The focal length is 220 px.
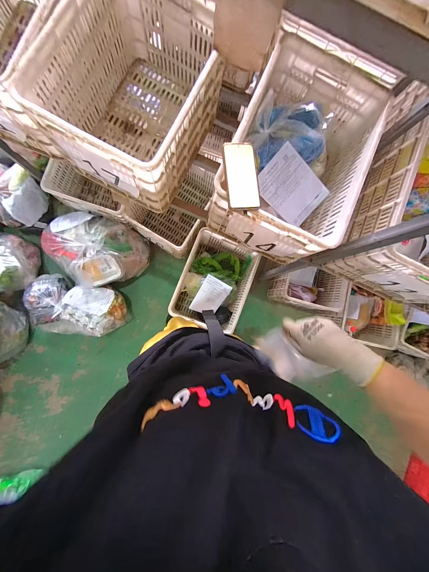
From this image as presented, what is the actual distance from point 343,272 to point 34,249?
1.516 meters

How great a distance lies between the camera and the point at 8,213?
1.063 meters

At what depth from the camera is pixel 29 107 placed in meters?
0.459

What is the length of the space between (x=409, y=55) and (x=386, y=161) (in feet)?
2.003

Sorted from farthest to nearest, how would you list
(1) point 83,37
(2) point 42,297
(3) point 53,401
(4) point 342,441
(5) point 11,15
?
1. (3) point 53,401
2. (2) point 42,297
3. (5) point 11,15
4. (1) point 83,37
5. (4) point 342,441

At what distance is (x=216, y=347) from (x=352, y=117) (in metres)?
0.803

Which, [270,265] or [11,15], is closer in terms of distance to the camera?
[11,15]

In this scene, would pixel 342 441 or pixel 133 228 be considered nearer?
pixel 342 441

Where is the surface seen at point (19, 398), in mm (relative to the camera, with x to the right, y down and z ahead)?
(-1039, 599, 1155)

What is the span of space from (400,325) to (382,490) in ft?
4.380

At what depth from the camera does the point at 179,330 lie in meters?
0.490

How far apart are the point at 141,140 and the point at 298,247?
64.2 cm

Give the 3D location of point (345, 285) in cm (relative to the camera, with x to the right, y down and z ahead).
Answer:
(70.8, -0.1, 117.6)

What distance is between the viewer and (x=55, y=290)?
1065 mm

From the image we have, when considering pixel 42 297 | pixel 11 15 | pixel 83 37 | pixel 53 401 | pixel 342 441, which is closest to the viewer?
pixel 342 441

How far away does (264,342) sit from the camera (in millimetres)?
518

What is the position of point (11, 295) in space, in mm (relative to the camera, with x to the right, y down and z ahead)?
(-1092, 52, 1166)

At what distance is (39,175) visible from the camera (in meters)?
1.068

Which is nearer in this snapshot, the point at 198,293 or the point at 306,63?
the point at 306,63

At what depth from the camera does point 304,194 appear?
673mm

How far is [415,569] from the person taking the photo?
0.476 feet

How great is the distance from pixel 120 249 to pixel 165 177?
2.086ft

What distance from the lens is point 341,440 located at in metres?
0.217
